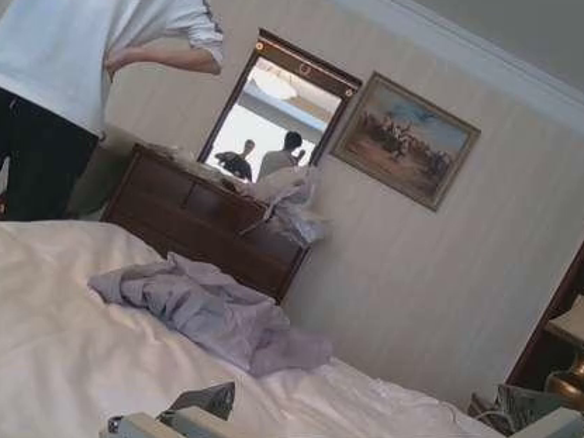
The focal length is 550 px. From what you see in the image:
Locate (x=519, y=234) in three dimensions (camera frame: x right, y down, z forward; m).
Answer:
(1.497, 0.099, 3.516)

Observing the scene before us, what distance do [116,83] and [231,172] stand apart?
0.96 meters

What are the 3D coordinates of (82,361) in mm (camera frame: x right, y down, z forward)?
(-295, 202, 790)

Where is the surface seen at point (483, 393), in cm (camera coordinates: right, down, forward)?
(127.2, 116.1, 349.7)

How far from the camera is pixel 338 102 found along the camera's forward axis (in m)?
3.63

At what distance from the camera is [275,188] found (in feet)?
10.66

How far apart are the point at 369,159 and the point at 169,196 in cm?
128.4

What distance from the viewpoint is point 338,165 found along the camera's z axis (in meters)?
3.65

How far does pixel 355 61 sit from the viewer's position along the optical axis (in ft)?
12.01

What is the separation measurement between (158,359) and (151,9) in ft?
3.70

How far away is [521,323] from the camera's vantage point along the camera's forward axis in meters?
3.49

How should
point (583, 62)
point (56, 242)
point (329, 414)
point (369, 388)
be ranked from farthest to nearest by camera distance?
point (583, 62) → point (369, 388) → point (56, 242) → point (329, 414)

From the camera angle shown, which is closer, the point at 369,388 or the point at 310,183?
the point at 369,388

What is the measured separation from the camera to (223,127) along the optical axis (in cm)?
368.5

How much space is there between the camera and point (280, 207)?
3.18m

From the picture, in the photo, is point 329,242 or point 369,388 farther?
point 329,242

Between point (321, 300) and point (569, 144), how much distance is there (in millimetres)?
1920

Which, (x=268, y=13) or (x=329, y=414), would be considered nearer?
(x=329, y=414)

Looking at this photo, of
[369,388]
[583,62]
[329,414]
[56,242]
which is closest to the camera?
[329,414]

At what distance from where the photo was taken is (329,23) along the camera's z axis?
3686 mm

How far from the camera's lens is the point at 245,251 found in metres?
3.20

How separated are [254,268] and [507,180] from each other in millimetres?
1745

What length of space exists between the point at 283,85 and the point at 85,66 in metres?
2.19
